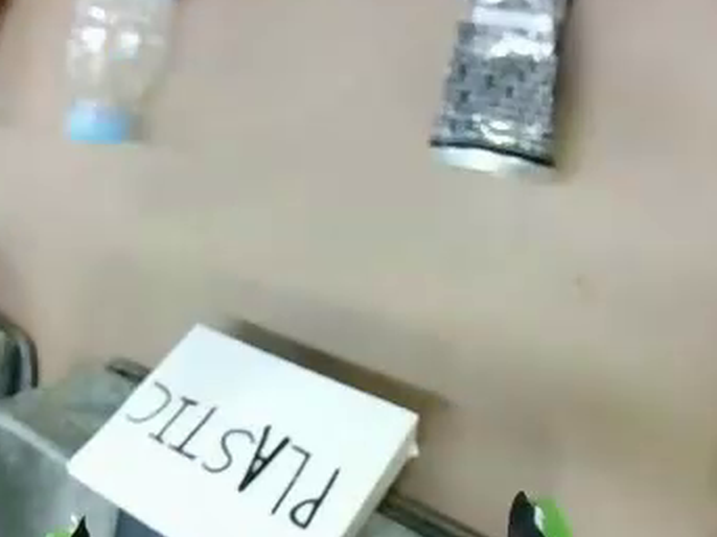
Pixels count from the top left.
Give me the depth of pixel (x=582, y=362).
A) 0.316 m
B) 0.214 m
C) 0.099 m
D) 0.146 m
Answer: A
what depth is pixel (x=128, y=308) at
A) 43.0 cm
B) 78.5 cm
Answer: A
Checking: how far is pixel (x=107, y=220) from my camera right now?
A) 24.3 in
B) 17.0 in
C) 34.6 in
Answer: B
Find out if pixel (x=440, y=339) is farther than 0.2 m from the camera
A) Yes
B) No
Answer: A
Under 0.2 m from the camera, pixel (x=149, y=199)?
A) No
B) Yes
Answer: A
